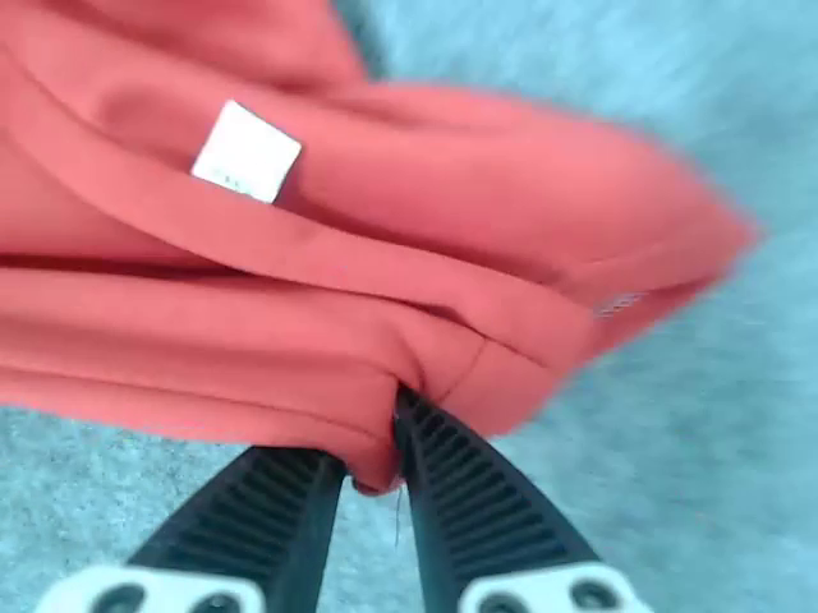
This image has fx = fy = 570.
gripper opening for the white label at column 246, row 151	1.7 centimeters
camera range to the white label at column 246, row 151	12.3 centimeters
